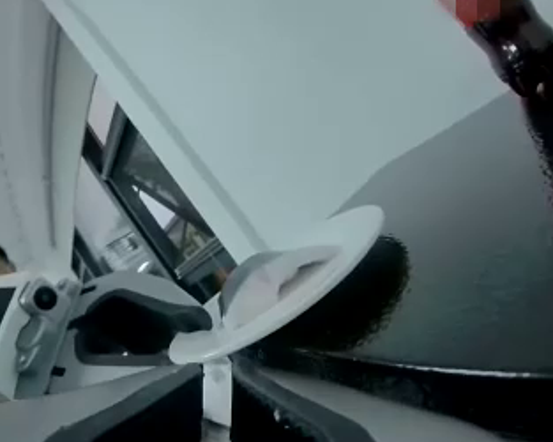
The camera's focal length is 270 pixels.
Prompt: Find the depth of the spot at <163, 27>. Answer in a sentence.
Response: The camera sees the spot at <163, 27> at a depth of 0.484 meters.

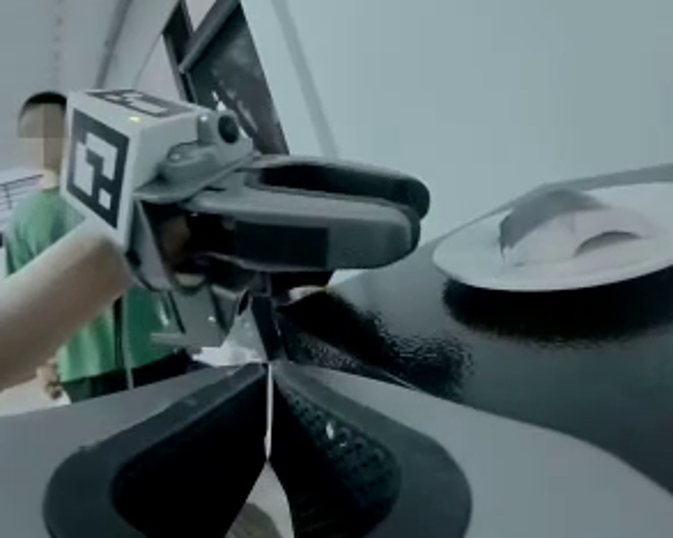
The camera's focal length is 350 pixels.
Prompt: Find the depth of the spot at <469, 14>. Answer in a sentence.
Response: The camera sees the spot at <469, 14> at a depth of 0.355 meters.

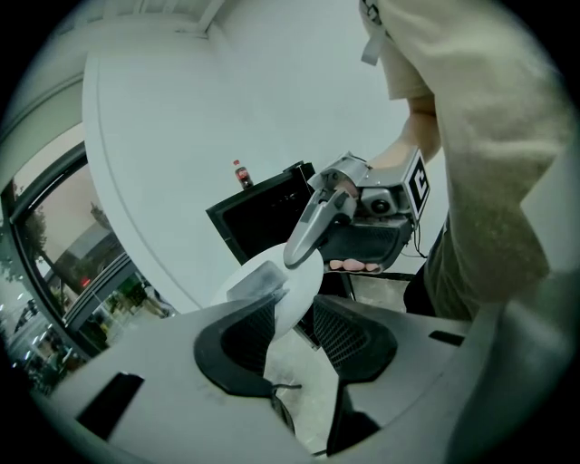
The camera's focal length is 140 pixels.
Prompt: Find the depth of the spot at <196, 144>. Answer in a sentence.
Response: The camera sees the spot at <196, 144> at a depth of 0.570 meters.

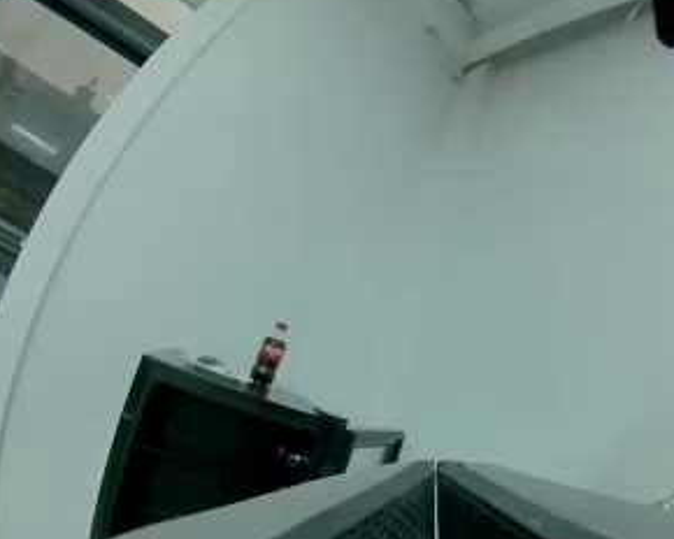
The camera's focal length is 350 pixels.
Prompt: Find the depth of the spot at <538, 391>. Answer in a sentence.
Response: The camera sees the spot at <538, 391> at a depth of 0.679 meters.

